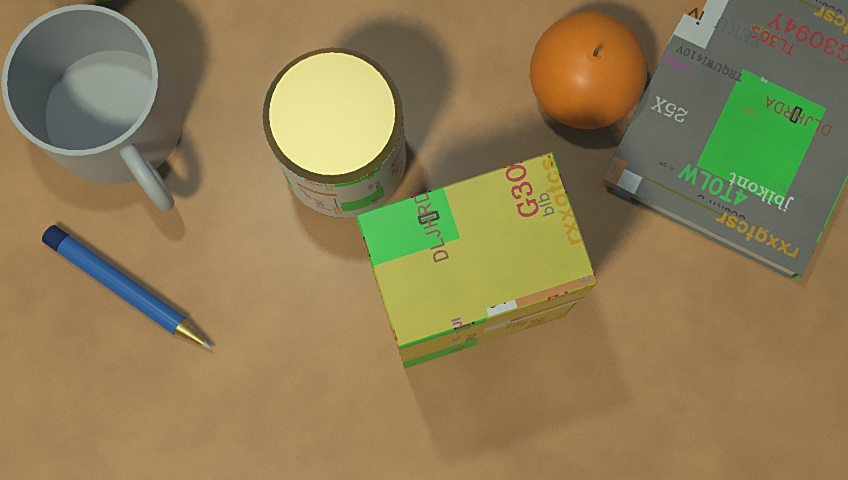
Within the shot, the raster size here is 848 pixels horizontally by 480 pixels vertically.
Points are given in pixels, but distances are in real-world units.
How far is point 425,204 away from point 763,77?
266 mm

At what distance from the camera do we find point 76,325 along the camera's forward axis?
79.0cm

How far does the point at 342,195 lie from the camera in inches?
28.59

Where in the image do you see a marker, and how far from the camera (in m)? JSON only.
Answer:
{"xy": [121, 284], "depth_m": 0.781}

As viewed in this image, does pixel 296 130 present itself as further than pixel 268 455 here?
No

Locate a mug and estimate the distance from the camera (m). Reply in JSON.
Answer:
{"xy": [95, 97], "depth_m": 0.808}

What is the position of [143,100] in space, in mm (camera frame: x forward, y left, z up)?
(807, 170, 85)

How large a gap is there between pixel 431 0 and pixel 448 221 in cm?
23.1

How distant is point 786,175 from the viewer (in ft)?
2.568

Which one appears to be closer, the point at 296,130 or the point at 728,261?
the point at 296,130

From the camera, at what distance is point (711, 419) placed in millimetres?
780

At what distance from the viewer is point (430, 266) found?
0.634 meters

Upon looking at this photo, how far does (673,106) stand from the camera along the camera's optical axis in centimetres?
79.0

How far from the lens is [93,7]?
29.09 inches

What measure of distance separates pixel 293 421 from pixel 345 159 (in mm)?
176

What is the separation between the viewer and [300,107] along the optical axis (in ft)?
2.287

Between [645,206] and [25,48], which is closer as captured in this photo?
[25,48]

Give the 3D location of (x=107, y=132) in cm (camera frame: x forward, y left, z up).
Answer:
(80.4, 19.1, 6.5)

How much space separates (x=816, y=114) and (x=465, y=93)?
20.9 centimetres
